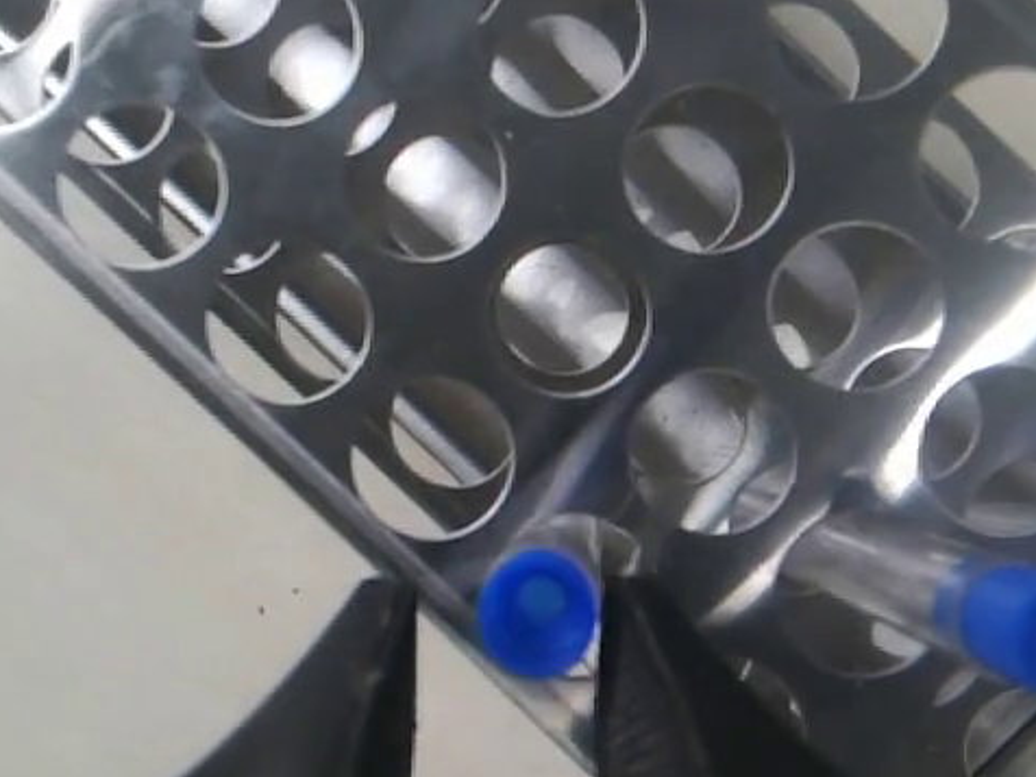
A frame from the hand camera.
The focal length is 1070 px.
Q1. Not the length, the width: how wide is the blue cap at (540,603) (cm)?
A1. Around 1.1 centimeters.

